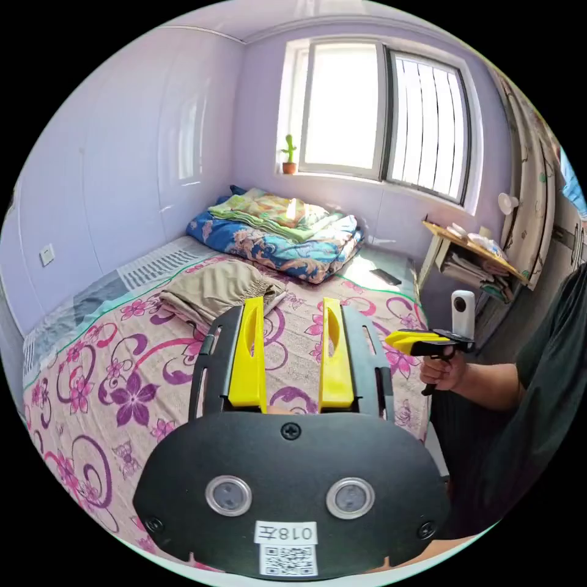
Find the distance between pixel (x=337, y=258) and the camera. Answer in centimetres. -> I'd estimate 80.8 cm.
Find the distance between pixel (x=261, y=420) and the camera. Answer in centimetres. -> I'd estimate 4.9 cm.
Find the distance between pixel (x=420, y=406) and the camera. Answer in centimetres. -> I'd estimate 31.6 cm.
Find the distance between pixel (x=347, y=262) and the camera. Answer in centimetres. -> I'd estimate 98.6 cm.
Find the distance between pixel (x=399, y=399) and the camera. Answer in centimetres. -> I'd estimate 34.1 cm.
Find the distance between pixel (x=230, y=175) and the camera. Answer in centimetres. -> I'd estimate 135.7 cm.
